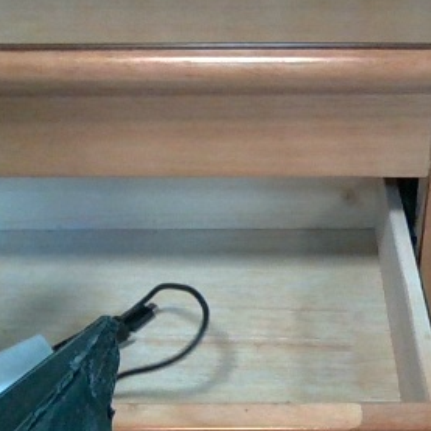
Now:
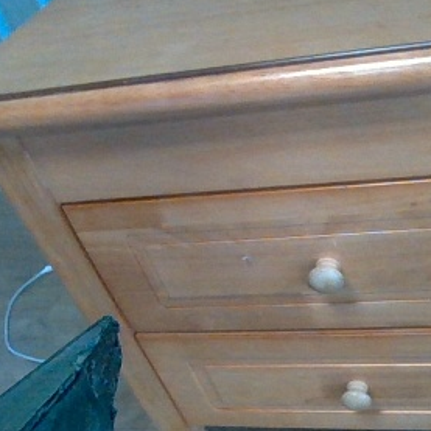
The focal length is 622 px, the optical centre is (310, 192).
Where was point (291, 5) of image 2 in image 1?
[147, 6]
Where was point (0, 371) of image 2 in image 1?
out of view
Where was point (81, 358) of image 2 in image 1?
on the gripper
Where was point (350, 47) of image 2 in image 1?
[198, 41]
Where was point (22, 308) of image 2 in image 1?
out of view
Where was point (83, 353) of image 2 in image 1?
on the gripper
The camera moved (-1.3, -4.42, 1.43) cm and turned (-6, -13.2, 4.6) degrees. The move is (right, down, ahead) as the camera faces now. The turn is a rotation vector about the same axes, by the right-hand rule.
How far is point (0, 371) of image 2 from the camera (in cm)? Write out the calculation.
In image 1: out of view, so can't triangulate
Depth by eye ≈ 92.7 cm
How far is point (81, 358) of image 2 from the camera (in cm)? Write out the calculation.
In image 1: it moves with the camera, so can't triangulate
Depth by eye ≈ 8.5 cm
